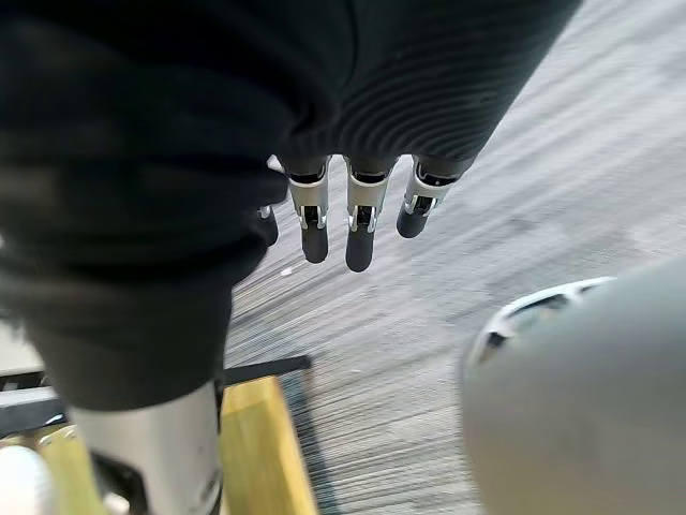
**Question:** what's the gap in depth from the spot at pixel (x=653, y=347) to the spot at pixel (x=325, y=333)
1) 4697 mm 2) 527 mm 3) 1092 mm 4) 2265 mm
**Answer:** 2) 527 mm

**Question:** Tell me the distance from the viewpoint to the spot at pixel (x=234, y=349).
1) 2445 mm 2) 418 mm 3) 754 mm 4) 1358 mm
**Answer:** 3) 754 mm

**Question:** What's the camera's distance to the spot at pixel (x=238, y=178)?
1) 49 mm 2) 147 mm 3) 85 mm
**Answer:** 1) 49 mm

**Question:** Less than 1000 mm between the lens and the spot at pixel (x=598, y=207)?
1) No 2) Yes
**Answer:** 2) Yes

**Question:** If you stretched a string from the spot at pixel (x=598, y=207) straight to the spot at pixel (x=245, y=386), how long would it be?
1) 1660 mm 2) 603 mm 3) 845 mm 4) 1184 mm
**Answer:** 2) 603 mm

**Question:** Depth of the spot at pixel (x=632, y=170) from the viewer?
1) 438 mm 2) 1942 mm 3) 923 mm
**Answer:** 1) 438 mm

